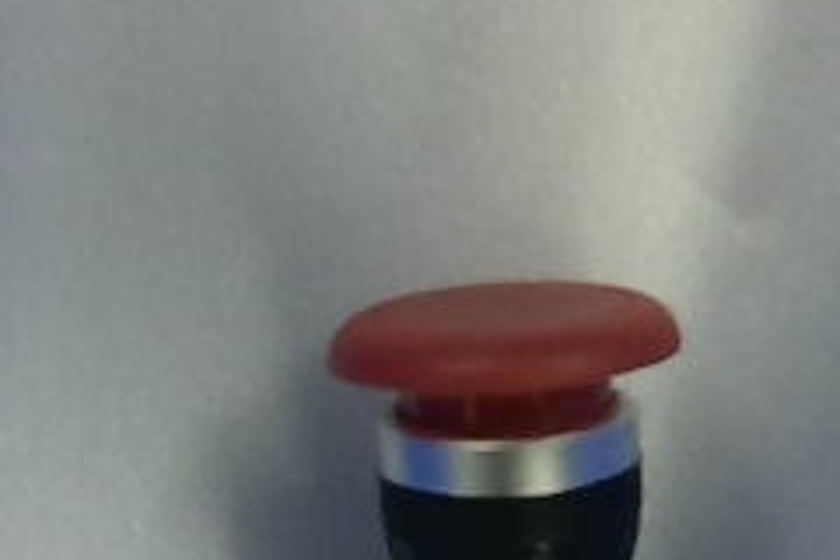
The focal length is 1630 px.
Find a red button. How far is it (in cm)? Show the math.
Pixel: (498, 358)
Endpoints: (330, 358), (663, 358)
Apparent size = 663 - 330 = 333 px
Real size ≈ 3.6 cm
Distance = focal length × real size / apparent size = 1630 × 3.6 / 333 = 17.6 cm
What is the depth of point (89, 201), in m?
0.197
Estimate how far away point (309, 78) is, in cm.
19.6
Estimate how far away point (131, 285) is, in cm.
19.9
